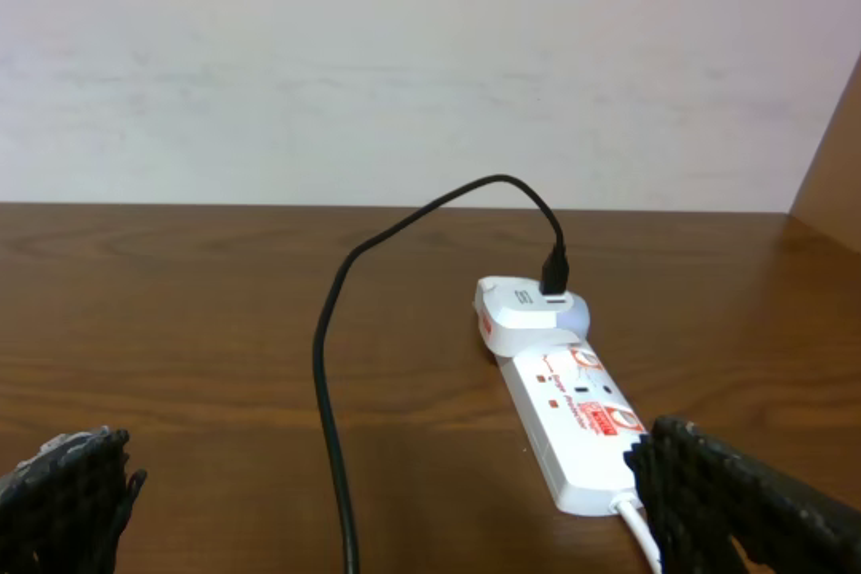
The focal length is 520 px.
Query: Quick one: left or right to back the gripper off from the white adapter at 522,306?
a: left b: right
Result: a: left
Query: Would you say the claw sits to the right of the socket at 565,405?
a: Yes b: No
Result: b: No
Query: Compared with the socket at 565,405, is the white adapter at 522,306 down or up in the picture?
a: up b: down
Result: a: up
